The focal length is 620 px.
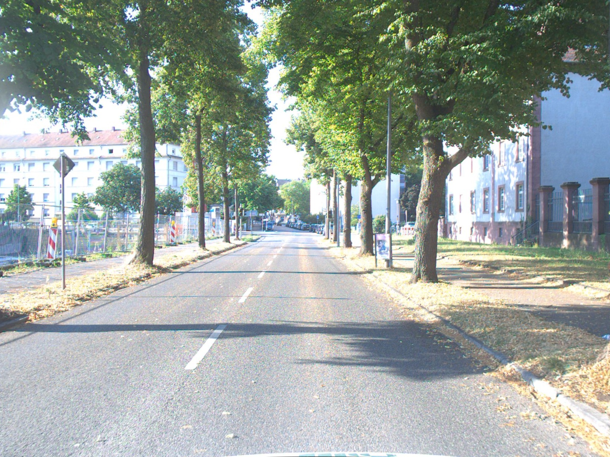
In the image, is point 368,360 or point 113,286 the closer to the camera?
point 368,360

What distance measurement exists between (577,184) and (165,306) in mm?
29025

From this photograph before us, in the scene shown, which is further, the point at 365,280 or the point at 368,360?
the point at 365,280

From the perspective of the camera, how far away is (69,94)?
10.7 metres

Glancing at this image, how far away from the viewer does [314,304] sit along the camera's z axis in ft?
41.2

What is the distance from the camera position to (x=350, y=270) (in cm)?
2290

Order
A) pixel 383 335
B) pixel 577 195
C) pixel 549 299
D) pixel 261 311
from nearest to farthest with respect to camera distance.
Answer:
pixel 383 335, pixel 261 311, pixel 549 299, pixel 577 195

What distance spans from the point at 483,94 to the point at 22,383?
431 inches

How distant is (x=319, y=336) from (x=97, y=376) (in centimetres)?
337

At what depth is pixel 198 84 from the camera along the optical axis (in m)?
23.0

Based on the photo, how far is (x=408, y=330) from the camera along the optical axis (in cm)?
948

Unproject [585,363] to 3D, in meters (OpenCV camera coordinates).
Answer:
(2.70, 1.24, 5.88)

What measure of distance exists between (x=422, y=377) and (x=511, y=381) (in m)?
0.90

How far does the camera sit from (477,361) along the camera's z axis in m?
7.31

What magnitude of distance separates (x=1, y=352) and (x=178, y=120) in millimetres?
24756

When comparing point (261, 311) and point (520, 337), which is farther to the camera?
point (261, 311)

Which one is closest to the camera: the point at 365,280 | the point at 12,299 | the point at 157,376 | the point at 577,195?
the point at 157,376

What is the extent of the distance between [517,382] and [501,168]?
4233 centimetres

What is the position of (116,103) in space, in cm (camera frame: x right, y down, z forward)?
(-777, -491, 2545)

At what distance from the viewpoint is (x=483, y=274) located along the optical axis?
19.7m

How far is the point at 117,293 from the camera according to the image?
51.5ft

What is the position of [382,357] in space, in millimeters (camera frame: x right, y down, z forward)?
(940, 1490, 7446)

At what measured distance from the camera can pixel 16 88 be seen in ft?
32.3
